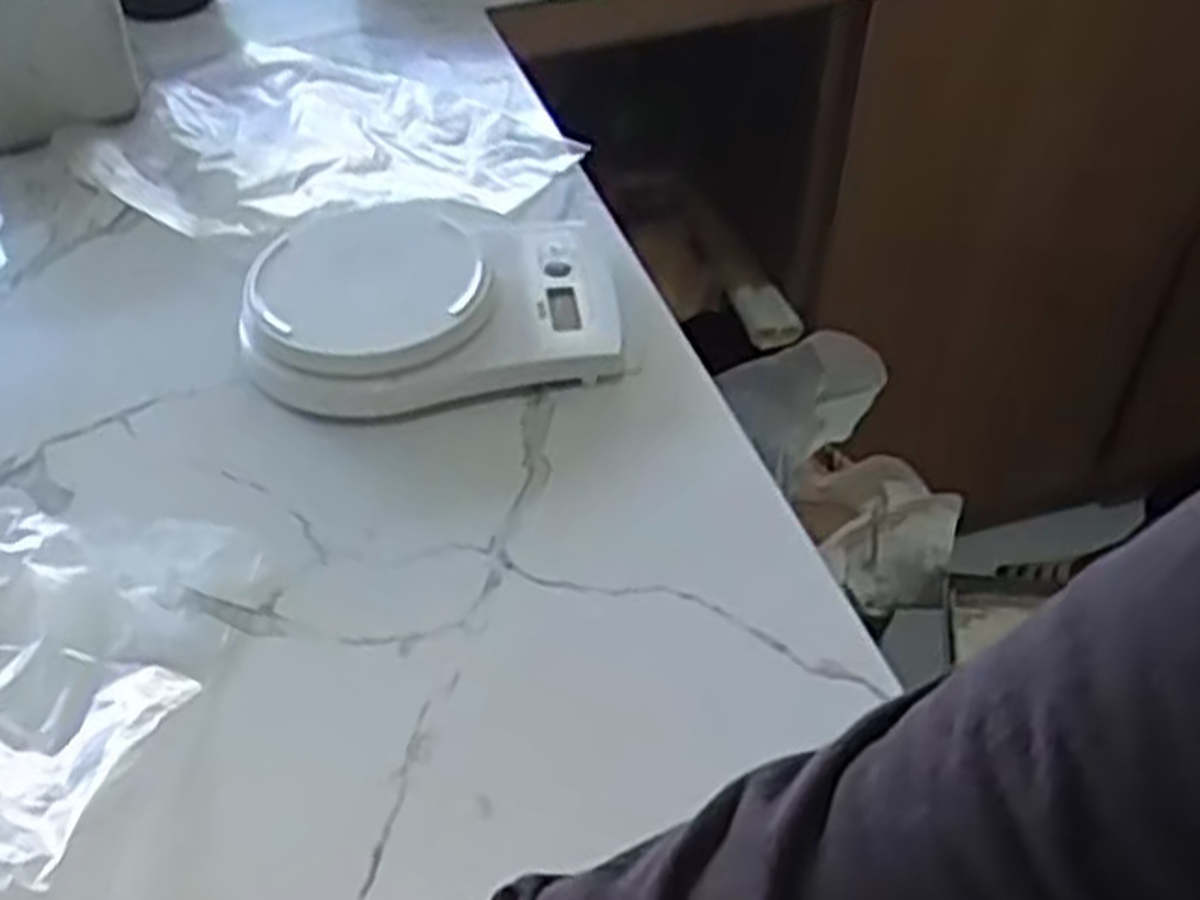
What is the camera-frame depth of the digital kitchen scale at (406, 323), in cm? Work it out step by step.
Edges: (237, 338), (609, 268)
True size across the line of sight: about 19.7 cm
Apparent size = sqrt((609 - 237)^2 + (338 - 268)^2) = 379 px
Focal length: about 1200 px
Depth = focal length * true size / apparent size = 1200 * 19.7 / 379 = 62.4 cm
